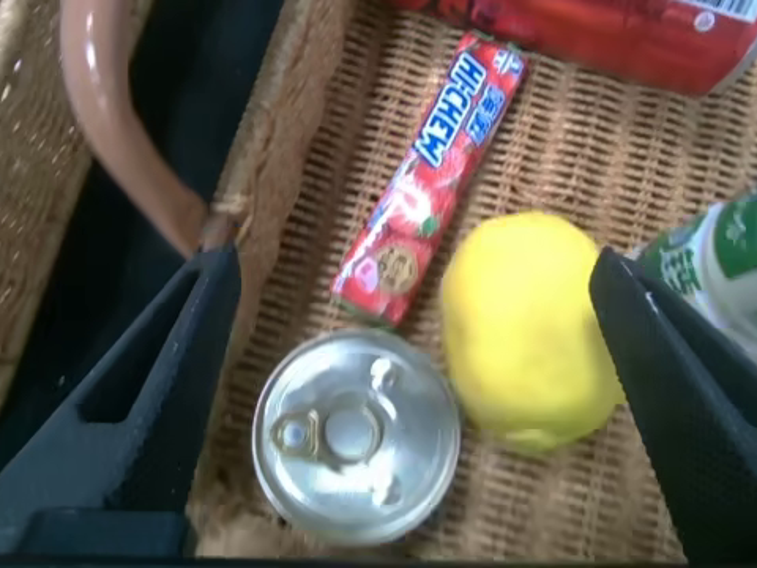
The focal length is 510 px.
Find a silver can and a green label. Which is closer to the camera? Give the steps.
Silver can: pixel (357, 418), depth ≈ 16.7 cm
Green label: pixel (738, 220), depth ≈ 13.6 cm
Depths: 13.6 < 16.7
Answer: green label
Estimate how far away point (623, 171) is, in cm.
22.7
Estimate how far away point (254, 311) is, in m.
0.203
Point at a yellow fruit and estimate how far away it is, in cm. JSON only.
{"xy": [532, 369], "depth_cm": 14.5}
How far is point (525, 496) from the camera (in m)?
0.198
